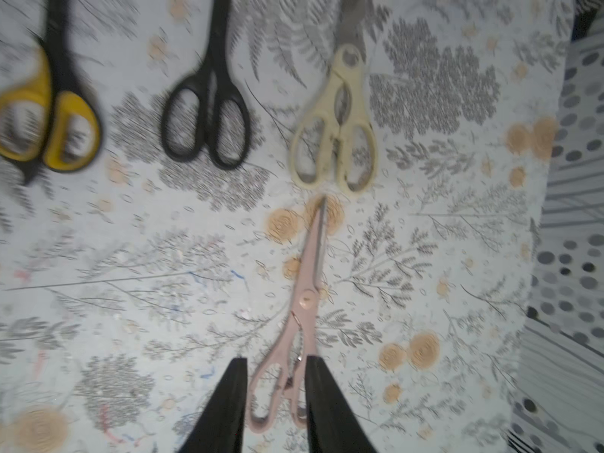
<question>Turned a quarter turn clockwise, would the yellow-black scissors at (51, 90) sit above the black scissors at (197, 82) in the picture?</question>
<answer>Yes.</answer>
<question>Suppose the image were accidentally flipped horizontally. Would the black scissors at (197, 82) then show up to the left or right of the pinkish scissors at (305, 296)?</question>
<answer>Right.</answer>
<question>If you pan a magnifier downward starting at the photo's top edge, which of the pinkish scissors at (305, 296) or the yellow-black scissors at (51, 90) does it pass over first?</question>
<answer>The yellow-black scissors.</answer>
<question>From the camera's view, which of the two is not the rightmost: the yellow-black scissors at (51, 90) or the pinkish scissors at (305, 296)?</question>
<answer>The yellow-black scissors.</answer>
